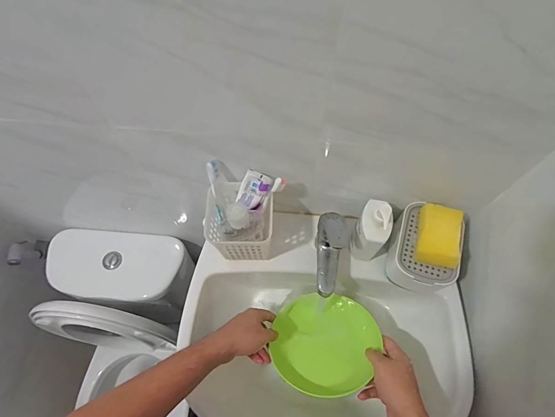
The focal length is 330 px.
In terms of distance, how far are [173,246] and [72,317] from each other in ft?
0.833

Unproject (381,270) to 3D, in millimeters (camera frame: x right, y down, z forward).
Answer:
(187, 113, 602)

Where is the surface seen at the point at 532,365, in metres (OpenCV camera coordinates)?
(0.326, 0.201, 0.423)

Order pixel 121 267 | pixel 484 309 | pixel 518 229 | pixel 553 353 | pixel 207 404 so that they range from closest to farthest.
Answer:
pixel 553 353
pixel 518 229
pixel 484 309
pixel 207 404
pixel 121 267

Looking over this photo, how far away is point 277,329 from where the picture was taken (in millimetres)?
606

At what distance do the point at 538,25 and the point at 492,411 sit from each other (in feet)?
1.633

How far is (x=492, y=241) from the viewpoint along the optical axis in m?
0.541

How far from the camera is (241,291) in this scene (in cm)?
67.5

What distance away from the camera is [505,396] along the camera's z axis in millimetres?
457

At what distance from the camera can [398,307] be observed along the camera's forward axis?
0.651m

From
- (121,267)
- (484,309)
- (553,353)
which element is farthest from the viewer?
(121,267)

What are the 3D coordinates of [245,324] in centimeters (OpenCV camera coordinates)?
(-5.0, 18.5, 52.0)

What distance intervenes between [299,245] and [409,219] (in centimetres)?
19.9

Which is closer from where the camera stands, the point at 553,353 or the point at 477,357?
the point at 553,353

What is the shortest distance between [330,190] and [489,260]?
11.00 inches

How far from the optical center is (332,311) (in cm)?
61.9

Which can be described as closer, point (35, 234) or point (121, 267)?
point (121, 267)

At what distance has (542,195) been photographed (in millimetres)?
444

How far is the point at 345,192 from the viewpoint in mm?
591

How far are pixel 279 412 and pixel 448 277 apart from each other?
1.312ft

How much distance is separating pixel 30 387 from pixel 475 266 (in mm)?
1308

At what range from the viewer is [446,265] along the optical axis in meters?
0.526

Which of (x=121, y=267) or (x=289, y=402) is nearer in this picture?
(x=289, y=402)
